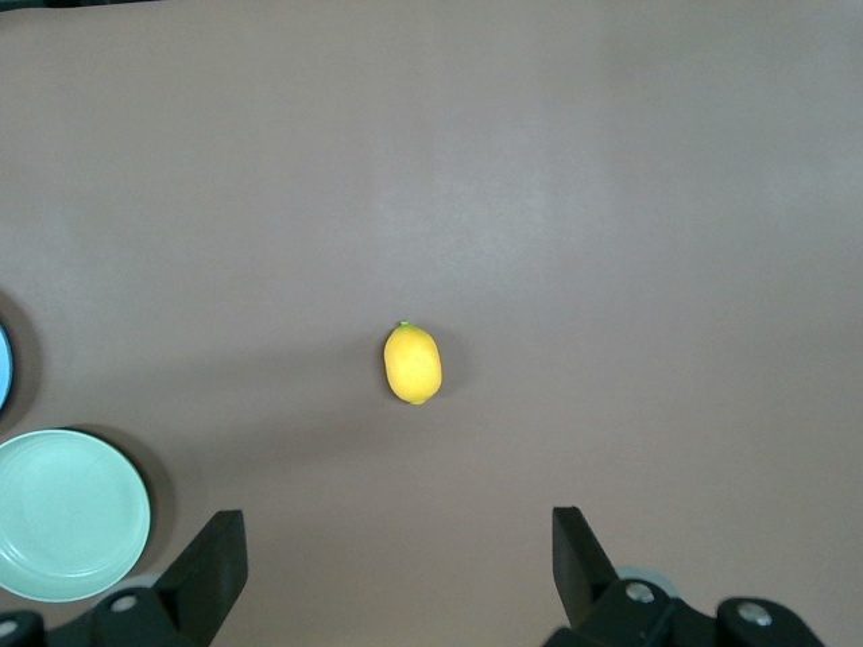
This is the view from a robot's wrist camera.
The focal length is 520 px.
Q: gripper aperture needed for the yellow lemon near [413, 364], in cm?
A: 6.0 cm
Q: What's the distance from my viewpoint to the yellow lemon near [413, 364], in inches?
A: 21.5 in
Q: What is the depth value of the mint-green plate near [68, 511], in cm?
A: 58.5 cm
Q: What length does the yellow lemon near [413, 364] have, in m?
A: 0.090 m
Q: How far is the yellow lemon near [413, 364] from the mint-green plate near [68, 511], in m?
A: 0.430 m
